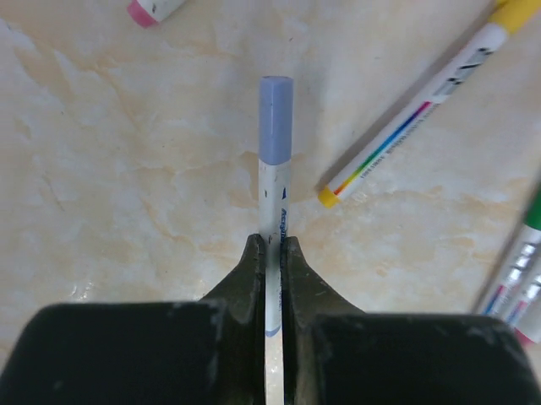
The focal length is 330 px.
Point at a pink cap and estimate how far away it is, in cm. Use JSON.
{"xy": [141, 17], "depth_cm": 12.9}
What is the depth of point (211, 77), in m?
0.144
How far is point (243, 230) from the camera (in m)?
0.174
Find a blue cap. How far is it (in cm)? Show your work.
Position in the image: (275, 88)
Endpoints: (275, 165), (276, 77)
Apparent size = √((276 - 275)² + (165 - 77)²) = 88 px
Actual size ≈ 3.0 cm
Distance from the camera = focal length × actual size / apparent size = 330 × 3.0 / 88 = 11.2 cm
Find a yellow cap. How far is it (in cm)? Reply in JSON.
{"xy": [511, 14], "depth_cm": 12.6}
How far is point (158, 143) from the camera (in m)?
0.156
